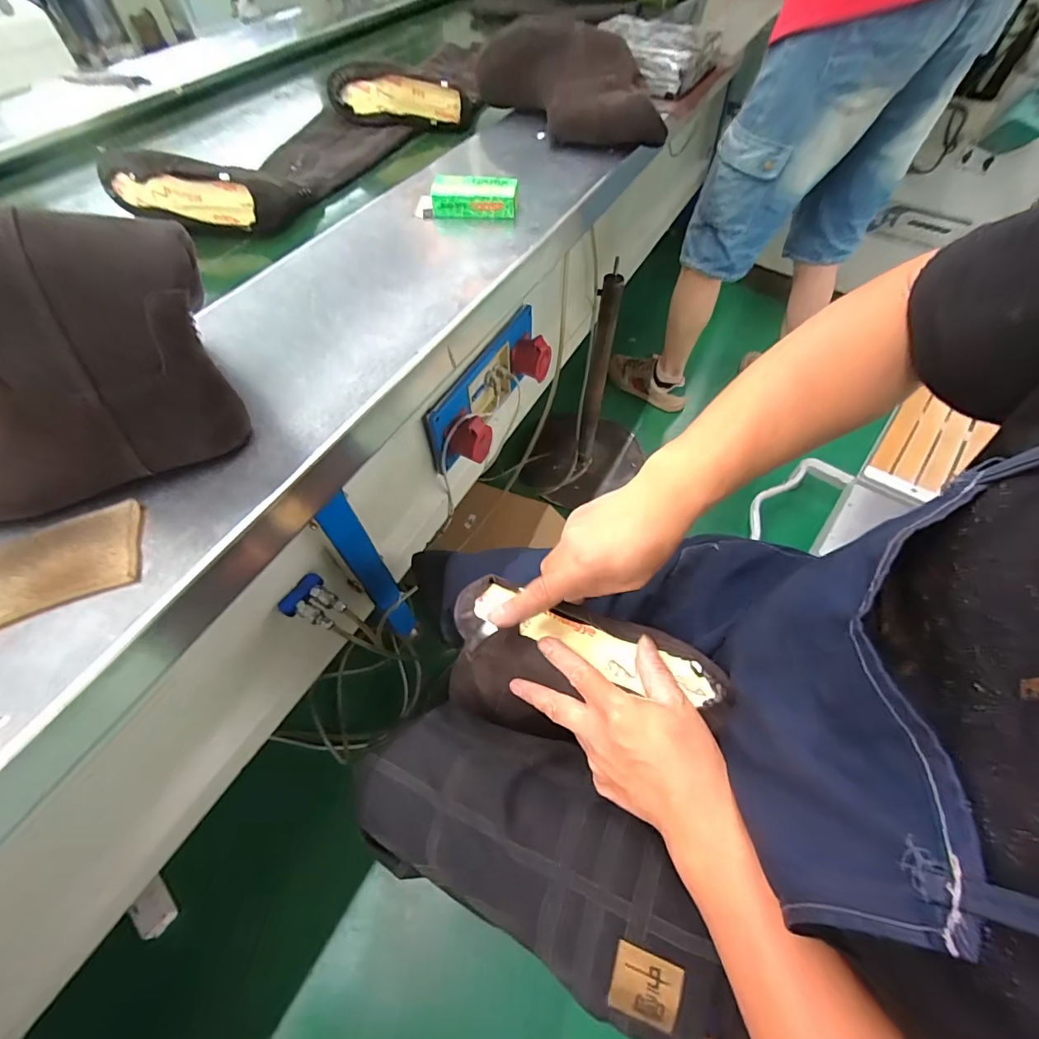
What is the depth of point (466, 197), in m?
0.576
